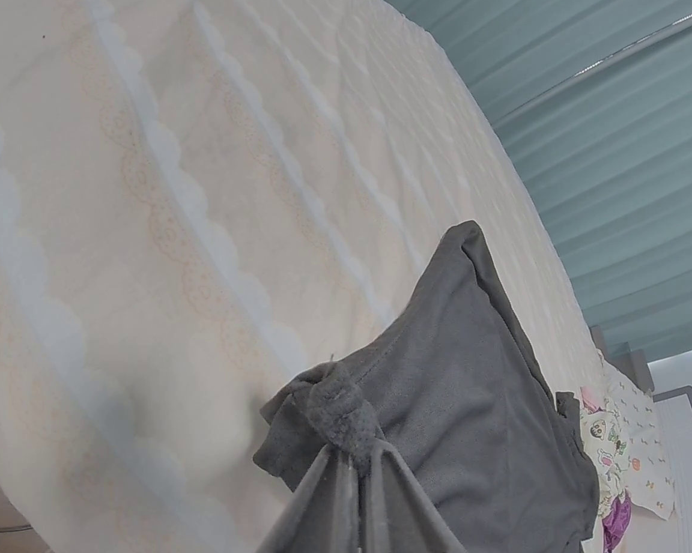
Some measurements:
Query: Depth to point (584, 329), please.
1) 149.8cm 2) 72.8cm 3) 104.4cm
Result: 3
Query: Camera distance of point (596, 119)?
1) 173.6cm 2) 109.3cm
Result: 2
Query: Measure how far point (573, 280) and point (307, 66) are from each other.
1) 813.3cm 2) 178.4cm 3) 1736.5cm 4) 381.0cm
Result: 2
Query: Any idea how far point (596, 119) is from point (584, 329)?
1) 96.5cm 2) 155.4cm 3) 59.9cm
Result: 1
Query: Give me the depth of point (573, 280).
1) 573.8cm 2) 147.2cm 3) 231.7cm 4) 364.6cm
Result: 2
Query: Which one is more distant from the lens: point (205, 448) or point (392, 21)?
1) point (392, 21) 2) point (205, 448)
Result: 1
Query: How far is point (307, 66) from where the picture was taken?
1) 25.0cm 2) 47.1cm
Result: 1
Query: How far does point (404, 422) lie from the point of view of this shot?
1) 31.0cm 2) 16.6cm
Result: 2
